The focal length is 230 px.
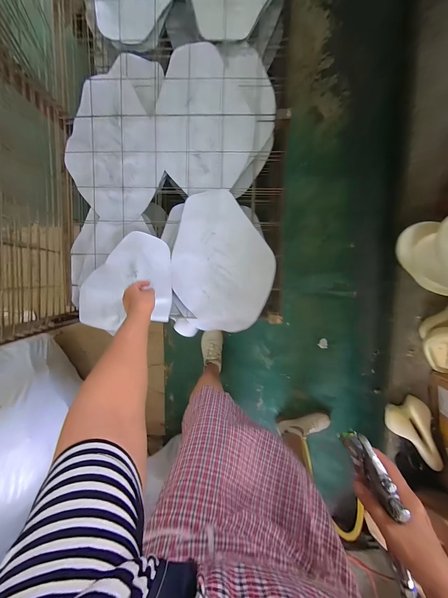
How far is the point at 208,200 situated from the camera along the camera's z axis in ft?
2.202

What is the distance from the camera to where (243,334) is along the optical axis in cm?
101.3

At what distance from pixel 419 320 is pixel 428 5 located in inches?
38.14

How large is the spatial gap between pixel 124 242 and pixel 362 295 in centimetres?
99.0

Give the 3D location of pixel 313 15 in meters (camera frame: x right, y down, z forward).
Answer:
(0.324, -1.025, 0.822)

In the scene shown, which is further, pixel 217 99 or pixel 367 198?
pixel 367 198

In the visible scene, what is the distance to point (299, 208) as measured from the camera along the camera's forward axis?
92.3 centimetres

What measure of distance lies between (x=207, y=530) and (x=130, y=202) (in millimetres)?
806

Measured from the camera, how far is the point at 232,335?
102.2 cm

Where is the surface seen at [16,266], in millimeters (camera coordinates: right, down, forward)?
(-526, -83, 574)

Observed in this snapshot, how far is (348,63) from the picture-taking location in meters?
0.958

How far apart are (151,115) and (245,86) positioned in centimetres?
29.2

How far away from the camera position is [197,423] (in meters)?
0.538

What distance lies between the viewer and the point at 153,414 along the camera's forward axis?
41.96 inches

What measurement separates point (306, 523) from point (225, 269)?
0.631 m

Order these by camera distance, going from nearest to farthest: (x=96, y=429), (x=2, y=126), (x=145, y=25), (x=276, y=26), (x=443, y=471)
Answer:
1. (x=96, y=429)
2. (x=2, y=126)
3. (x=145, y=25)
4. (x=276, y=26)
5. (x=443, y=471)

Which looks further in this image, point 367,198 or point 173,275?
point 367,198

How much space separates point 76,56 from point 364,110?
113.5 centimetres

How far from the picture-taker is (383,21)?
841 millimetres

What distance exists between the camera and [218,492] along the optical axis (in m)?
0.433

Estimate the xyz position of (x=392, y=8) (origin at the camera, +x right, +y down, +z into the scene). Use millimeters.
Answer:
(604, -1041, 813)

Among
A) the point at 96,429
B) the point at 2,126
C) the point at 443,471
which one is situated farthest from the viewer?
the point at 443,471
